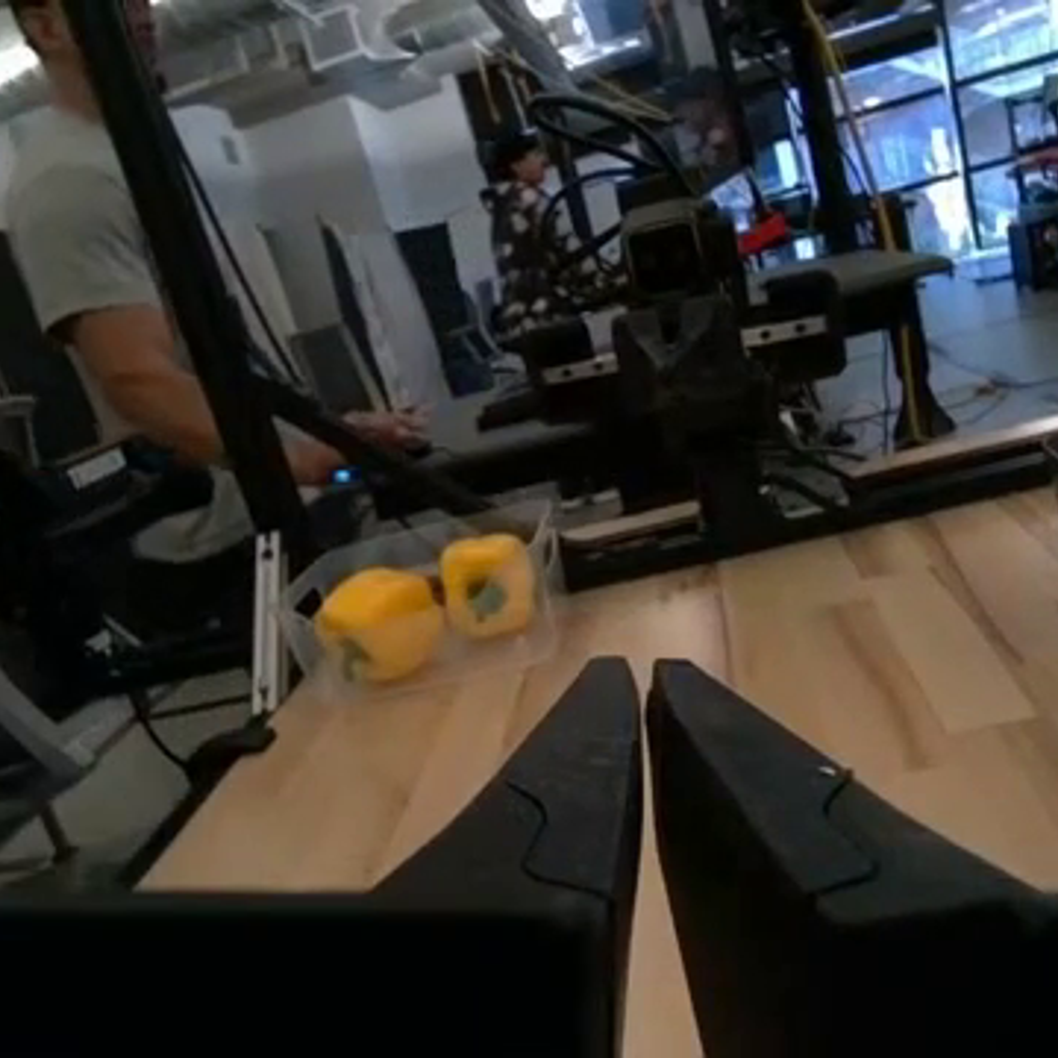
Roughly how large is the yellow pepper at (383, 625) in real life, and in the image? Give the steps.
True span ≈ 8.0 cm
Edges: (353, 574), (412, 672)
Span in pixels = √((412 − 353)² + (672 − 574)²) = 114 px
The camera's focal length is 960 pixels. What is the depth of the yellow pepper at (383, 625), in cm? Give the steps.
Distance = focal length × true span ÷ span in pixels = 960 × 8.0 ÷ 114 = 67.4 cm
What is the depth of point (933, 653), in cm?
51.7
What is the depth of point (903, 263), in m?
1.05
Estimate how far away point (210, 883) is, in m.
0.49
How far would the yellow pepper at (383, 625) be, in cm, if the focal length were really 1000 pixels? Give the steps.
Distance = focal length × true span ÷ span in pixels = 1000 × 8.0 ÷ 114 = 70.2 cm
